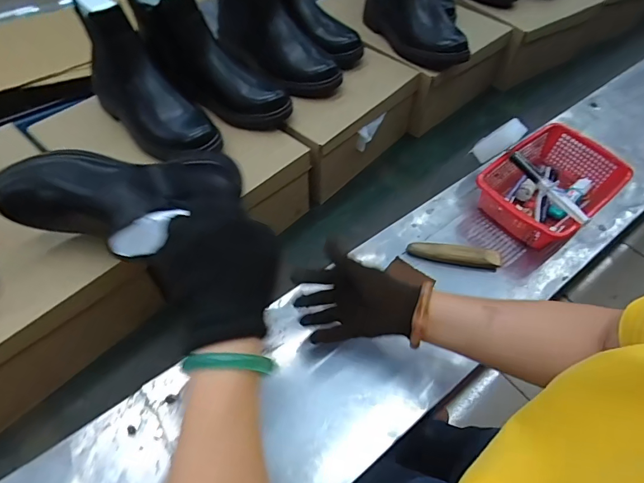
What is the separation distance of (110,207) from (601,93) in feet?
3.04

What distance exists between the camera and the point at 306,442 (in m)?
0.47

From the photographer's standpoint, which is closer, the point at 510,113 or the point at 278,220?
the point at 278,220

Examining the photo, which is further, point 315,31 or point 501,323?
point 315,31

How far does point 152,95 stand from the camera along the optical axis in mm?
544

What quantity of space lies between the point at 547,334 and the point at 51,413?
558 millimetres

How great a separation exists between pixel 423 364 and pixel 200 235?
366mm

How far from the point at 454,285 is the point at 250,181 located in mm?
330

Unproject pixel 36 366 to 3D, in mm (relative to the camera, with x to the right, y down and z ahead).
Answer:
(-320, 140, 457)

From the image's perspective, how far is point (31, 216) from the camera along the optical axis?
0.42 meters

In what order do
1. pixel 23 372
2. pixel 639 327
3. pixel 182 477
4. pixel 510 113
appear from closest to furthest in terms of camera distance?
pixel 182 477
pixel 639 327
pixel 23 372
pixel 510 113

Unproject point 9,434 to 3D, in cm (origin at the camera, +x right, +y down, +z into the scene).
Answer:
(-36.6, 22.7, 48.0)

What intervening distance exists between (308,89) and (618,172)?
49.7 centimetres

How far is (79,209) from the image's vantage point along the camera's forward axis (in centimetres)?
40.7

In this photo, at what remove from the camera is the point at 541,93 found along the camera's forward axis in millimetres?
903

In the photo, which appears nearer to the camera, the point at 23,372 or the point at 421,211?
the point at 23,372

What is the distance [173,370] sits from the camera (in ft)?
1.62

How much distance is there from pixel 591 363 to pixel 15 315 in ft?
1.75

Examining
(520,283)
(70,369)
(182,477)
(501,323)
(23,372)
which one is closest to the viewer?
(182,477)

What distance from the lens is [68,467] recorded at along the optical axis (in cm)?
43.5

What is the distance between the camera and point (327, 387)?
506 mm

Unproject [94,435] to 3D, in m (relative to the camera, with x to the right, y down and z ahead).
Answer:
(-0.254, 0.217, 0.457)

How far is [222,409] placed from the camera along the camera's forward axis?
0.29 m
